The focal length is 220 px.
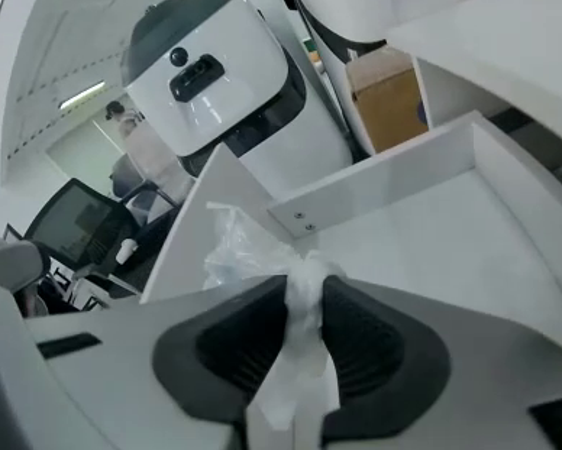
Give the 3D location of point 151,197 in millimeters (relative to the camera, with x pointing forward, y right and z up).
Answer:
(1416, -892, 152)

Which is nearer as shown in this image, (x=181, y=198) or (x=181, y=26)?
(x=181, y=26)

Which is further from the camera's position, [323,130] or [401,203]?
[323,130]

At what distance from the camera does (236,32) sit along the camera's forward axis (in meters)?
0.447

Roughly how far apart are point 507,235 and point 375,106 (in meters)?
0.268

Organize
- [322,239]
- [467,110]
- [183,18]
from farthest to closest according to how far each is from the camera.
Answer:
1. [183,18]
2. [322,239]
3. [467,110]

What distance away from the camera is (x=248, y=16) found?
17.40 inches

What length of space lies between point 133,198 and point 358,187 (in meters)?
1.576

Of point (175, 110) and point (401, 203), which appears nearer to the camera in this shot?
point (401, 203)

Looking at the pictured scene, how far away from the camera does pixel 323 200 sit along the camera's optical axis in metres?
0.283

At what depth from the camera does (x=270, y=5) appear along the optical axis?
77.8 centimetres

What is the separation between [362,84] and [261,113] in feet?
1.284

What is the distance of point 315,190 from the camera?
0.271 metres

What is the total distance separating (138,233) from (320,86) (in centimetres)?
135.2

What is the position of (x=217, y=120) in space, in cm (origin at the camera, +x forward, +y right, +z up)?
(60.1, -19.9, 30.5)

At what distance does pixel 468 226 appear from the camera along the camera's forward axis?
20.0cm

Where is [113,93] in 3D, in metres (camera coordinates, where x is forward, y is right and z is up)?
(3.916, -4.065, 2.774)

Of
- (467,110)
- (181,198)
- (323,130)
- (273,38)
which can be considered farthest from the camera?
(181,198)

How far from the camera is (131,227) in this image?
1.261 meters

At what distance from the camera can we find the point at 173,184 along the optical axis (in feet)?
4.519

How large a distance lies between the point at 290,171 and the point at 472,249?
616 mm

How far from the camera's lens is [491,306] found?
157 millimetres

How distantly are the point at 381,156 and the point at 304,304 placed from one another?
0.197m
